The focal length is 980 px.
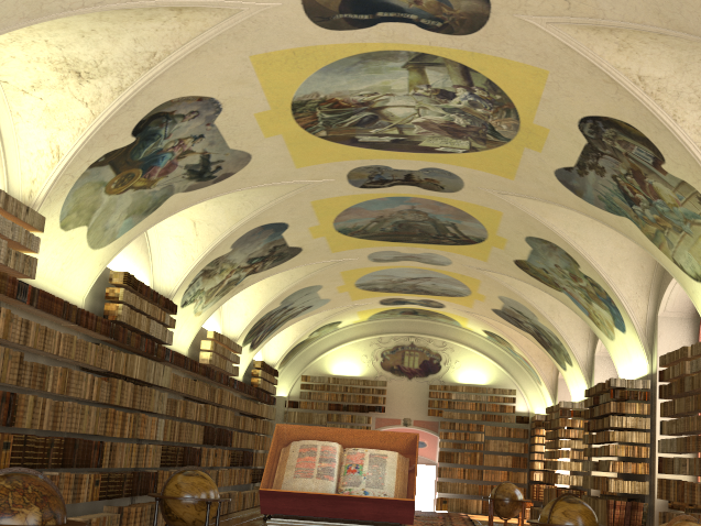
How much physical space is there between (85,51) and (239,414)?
2174cm

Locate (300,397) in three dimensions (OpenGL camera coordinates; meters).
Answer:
(-1.93, -5.28, -38.28)

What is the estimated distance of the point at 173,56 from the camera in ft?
43.6

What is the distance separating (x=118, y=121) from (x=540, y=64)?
608 centimetres

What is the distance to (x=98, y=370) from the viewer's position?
17.6 m

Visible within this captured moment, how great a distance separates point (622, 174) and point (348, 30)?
526 centimetres

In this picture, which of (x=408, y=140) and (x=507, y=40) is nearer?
(x=507, y=40)

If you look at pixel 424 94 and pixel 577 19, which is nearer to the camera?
pixel 577 19

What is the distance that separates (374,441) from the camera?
8.30 m

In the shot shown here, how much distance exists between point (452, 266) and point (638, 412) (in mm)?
8786

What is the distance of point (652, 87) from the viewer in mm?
12756

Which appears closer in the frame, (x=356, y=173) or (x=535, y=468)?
(x=356, y=173)

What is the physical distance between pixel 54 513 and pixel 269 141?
388 inches

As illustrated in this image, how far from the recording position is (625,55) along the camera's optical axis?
12.4 metres

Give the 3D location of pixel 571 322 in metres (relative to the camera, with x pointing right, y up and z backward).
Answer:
(6.53, -1.77, -28.57)

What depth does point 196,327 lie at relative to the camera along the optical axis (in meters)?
25.2

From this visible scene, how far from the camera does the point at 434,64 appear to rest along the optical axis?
14326 millimetres

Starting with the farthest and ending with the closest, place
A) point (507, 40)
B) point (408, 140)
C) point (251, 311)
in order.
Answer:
point (251, 311), point (408, 140), point (507, 40)

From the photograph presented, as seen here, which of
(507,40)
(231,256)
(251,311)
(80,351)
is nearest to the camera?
(507,40)

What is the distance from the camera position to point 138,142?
15189 mm

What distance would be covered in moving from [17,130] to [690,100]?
935 centimetres

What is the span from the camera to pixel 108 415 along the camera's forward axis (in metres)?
17.6

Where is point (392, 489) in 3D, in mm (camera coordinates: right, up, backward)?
(337, -1818, -7824)
